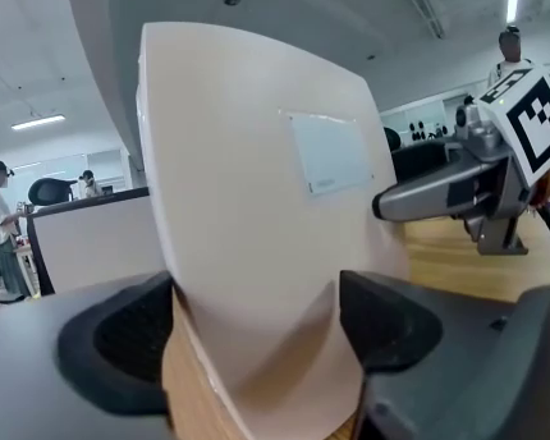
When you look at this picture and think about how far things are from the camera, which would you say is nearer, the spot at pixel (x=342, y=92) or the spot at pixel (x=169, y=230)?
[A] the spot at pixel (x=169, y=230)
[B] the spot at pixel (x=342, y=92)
A
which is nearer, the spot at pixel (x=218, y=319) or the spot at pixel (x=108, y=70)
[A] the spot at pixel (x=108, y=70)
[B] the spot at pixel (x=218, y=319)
B
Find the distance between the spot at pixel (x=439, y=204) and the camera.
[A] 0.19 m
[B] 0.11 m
B
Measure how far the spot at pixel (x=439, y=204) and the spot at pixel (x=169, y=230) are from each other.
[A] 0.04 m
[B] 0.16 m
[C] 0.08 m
B
